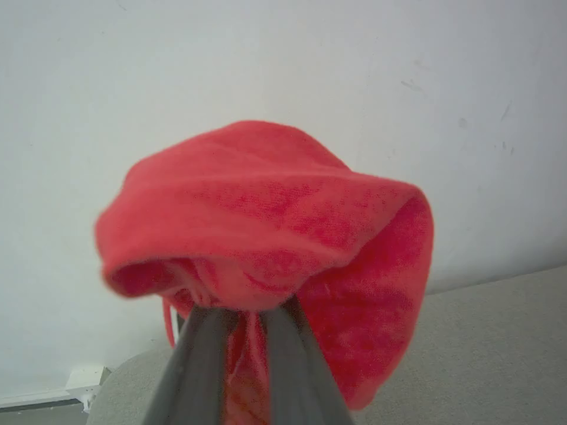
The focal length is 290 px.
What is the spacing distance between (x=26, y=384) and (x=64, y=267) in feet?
1.298

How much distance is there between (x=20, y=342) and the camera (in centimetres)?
57.0

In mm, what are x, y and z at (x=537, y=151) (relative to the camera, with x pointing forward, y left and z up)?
(440, -368, 88)

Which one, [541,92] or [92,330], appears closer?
[541,92]

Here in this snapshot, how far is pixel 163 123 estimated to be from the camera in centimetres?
34.9

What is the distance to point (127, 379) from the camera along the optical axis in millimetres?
444

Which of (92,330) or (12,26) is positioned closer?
(12,26)

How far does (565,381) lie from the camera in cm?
39.1

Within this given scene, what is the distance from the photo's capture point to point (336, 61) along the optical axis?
1.100 ft

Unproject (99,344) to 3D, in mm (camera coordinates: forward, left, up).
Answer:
(601, 401, -290)

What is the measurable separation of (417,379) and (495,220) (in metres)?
0.294

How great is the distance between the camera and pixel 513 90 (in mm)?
381

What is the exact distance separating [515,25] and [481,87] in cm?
7.2

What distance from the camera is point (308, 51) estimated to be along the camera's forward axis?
0.325 metres

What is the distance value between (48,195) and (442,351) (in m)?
0.613

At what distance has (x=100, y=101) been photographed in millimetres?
324

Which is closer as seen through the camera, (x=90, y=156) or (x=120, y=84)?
(x=120, y=84)
